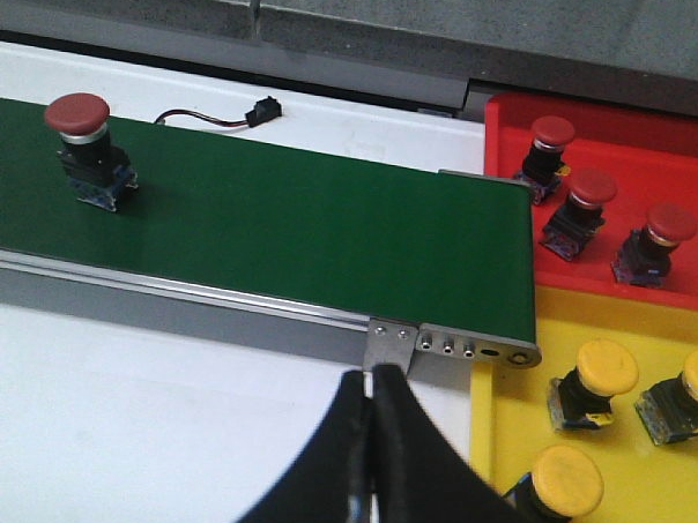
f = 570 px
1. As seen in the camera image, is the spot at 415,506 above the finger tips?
nope
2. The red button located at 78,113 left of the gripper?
yep
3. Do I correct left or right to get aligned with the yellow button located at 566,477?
right
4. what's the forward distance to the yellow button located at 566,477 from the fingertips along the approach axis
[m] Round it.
0.15 m
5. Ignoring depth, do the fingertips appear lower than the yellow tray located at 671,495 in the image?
nope
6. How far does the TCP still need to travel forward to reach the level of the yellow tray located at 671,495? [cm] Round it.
20 cm
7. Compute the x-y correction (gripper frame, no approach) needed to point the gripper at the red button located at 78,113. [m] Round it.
0.19 m to the left / 0.03 m up
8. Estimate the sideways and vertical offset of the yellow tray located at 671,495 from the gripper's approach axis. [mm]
198 mm to the right / 211 mm down
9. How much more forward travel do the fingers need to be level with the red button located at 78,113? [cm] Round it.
27 cm
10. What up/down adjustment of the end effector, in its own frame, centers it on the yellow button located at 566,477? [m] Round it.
0.15 m down
